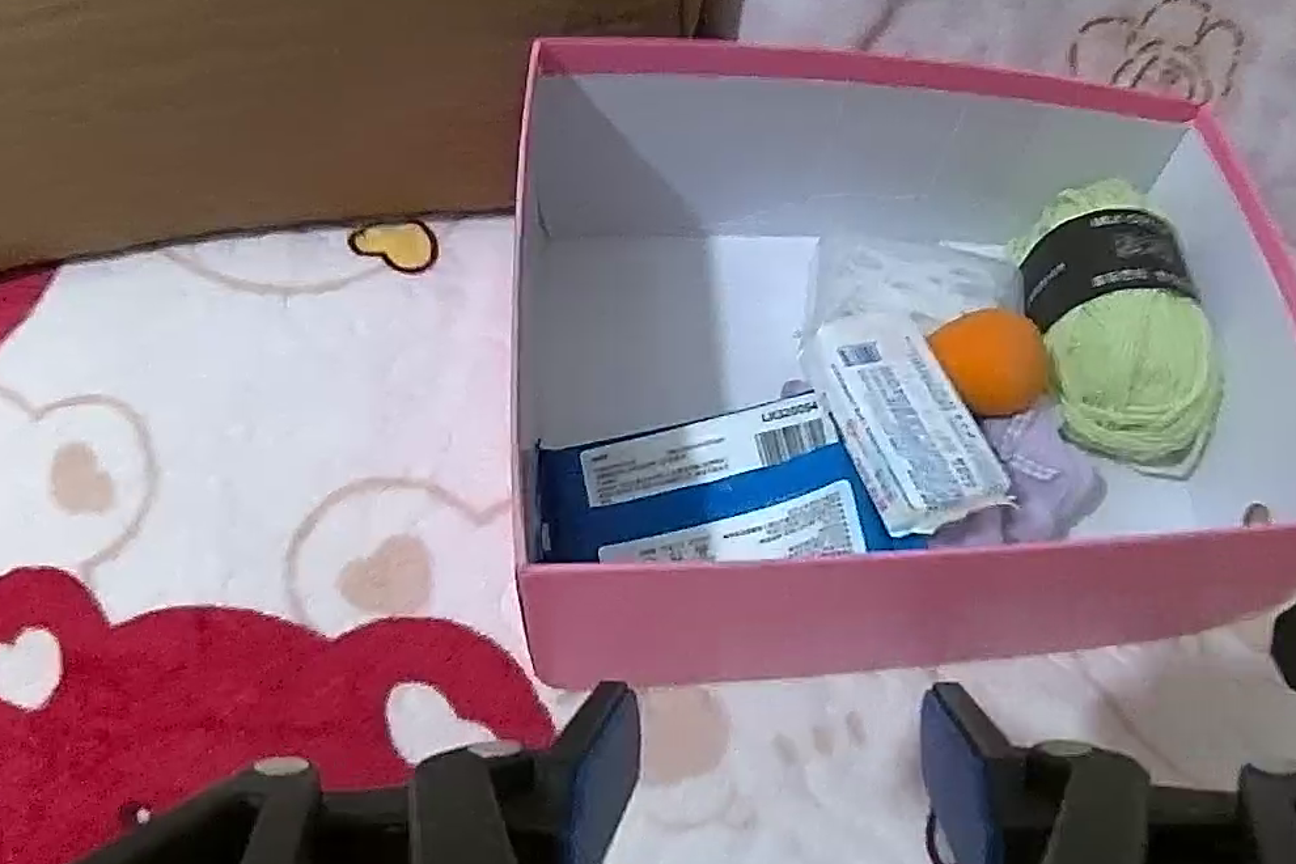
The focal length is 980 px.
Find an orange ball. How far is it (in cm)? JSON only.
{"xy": [990, 351], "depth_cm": 35.5}
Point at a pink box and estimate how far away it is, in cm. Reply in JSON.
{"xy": [684, 173], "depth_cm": 39.6}
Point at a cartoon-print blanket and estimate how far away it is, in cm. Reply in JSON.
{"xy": [66, 546], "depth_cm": 30.9}
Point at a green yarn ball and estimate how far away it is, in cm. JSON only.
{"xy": [1135, 356], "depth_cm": 36.3}
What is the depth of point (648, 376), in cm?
39.3
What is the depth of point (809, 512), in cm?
33.5
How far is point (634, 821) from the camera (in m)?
0.31
